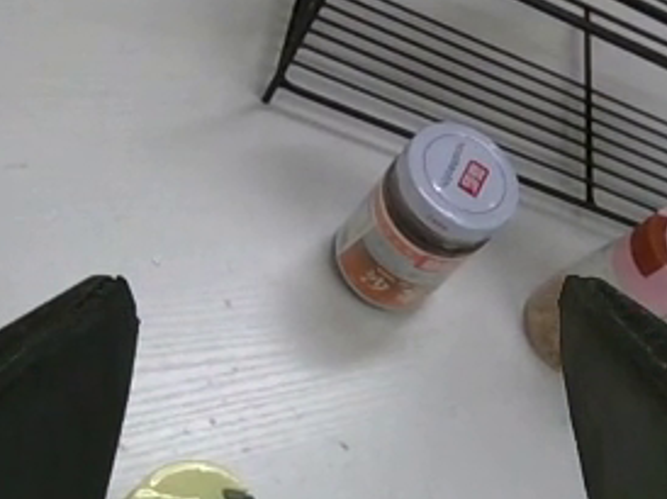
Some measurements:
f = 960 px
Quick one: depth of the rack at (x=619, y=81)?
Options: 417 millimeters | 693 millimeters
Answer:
693 millimeters
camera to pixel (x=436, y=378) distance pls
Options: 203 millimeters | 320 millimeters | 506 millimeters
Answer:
506 millimeters
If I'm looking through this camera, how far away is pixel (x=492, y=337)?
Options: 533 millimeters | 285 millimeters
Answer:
533 millimeters
